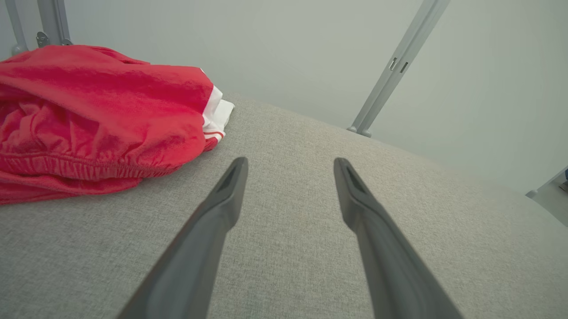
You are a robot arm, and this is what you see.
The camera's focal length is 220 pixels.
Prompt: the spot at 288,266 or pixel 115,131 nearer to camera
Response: pixel 115,131

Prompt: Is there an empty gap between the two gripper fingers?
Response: Yes, there is.

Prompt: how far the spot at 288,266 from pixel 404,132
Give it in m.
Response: 0.724

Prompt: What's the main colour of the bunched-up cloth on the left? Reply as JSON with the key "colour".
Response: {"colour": "red"}

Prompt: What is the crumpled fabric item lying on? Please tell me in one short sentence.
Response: The crumpled fabric is lying on a flat grey surface.

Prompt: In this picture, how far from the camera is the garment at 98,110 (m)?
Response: 0.151

